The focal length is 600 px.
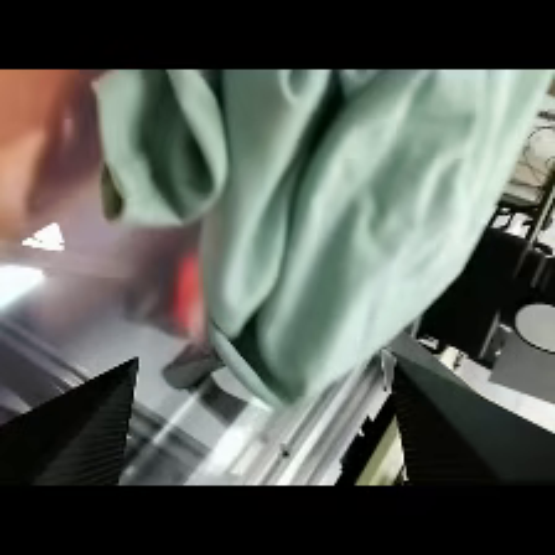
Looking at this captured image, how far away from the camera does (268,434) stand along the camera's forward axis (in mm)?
388

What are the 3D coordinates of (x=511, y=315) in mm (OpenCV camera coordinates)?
(254, 29, 597)

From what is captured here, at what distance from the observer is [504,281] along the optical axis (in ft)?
1.95

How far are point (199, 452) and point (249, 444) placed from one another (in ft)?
0.21

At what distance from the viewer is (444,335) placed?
0.66 m

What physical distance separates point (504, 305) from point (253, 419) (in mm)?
357

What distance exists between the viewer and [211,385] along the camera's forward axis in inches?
11.17

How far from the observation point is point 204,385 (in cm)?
27.7

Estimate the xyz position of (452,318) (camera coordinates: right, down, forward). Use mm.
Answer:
(210, 34, 646)

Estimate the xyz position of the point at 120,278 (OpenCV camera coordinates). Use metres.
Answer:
(-0.046, -0.003, 0.197)

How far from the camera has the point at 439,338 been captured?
0.67 meters

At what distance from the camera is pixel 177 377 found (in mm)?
252

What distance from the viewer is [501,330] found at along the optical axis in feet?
2.03

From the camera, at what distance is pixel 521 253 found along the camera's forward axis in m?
0.59

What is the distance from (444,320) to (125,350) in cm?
50.9

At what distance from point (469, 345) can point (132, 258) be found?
20.67 inches
